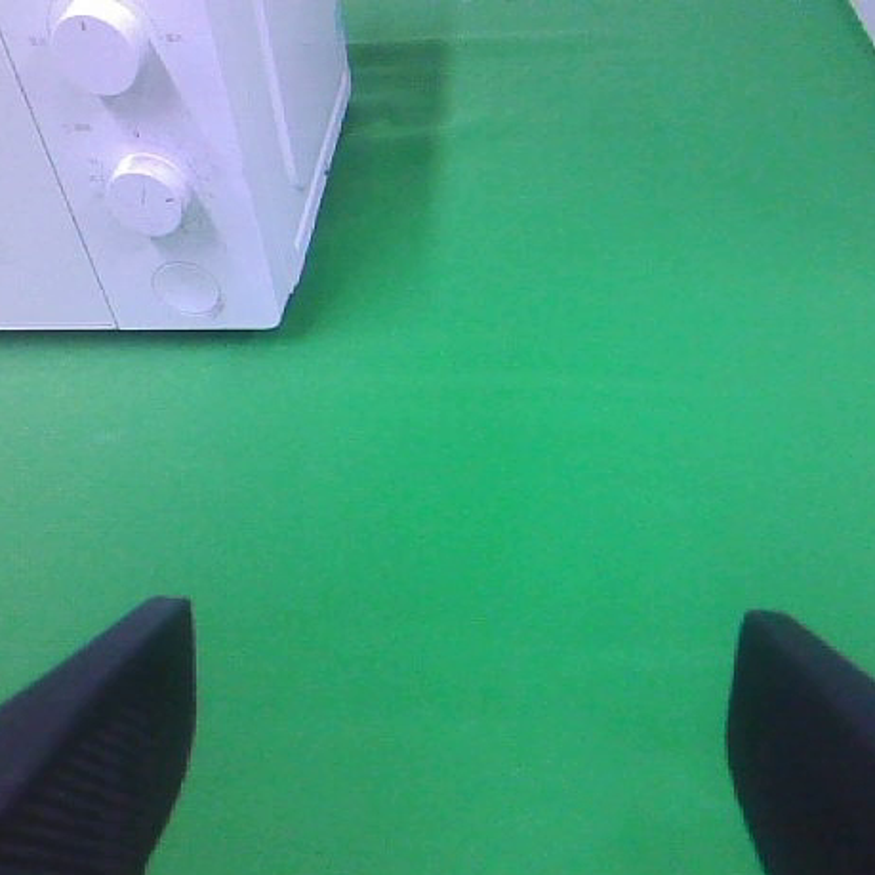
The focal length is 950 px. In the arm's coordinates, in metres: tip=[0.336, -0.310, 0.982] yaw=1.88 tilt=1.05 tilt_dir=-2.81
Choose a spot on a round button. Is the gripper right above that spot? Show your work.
Round button: pixel (100, 42)
Where the gripper would land: below the picture
Gap right in the picture ≈ -0.154 m
Gap up in the picture ≈ 0.329 m
Picture right, in the arm's axes = (cos(yaw), sin(yaw)) = (cos(1.88), sin(1.88)) = (-0.304, 0.953)
Picture up, in the arm's axes = (-sin(yaw), cos(yaw)) = (-0.953, -0.304)
Move = gap right × picture right + gap up × picture up = -0.154 × (-0.304, 0.953) + 0.329 × (-0.953, -0.304) = (-0.267, -0.247) m
Target = tip + move = (0.336, -0.310) + (-0.267, -0.247) = (0.069, -0.557) m
Distance to move = √((-0.267)² + (-0.247)²) = 0.364 m
Lined up (within 0.02 m)? 0.364 ≥ 0.02, so no
